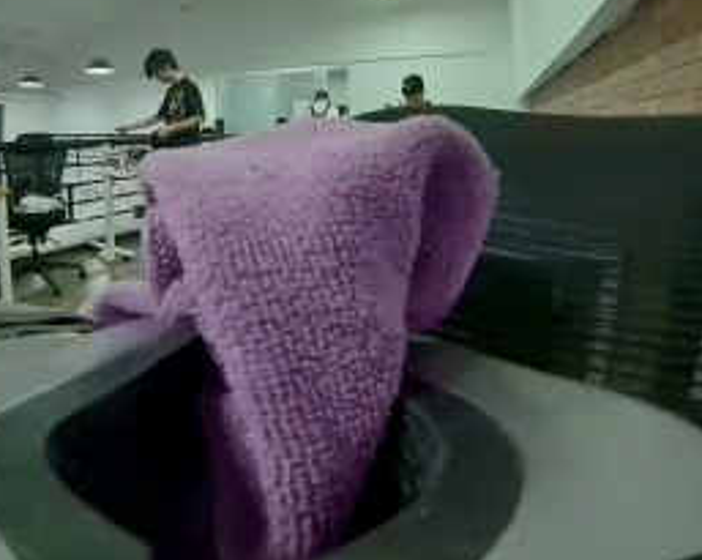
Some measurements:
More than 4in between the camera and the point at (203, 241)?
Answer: no
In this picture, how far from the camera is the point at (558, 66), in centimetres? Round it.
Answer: 203
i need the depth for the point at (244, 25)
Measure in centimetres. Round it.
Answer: 424
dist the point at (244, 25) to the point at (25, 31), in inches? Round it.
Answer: 121
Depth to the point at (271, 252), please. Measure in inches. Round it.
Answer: 3
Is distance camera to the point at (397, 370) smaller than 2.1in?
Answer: no
